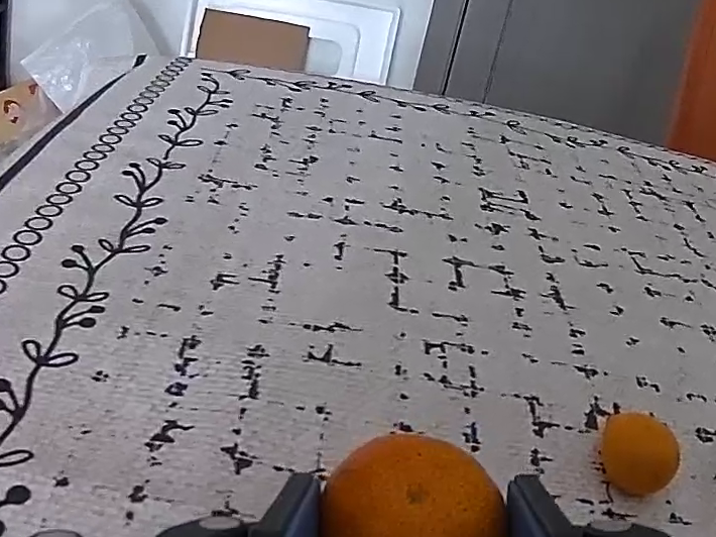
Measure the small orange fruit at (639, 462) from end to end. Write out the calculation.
Real size ≈ 2.5 cm
Opposite edges: (639, 413), (639, 496)
Size in pixels = 496 - 413 = 83 px
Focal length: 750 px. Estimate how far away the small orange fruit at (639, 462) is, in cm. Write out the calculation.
Depth = focal length · real size / size in pixels = 750 · 2.5 / 83 = 22.6 cm
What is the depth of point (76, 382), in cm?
20.3
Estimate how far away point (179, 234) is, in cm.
28.4
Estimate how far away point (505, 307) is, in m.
0.287
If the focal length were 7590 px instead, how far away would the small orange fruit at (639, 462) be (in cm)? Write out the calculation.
Depth = focal length · real size / size in pixels = 7590 · 2.5 / 83 = 228.6 cm
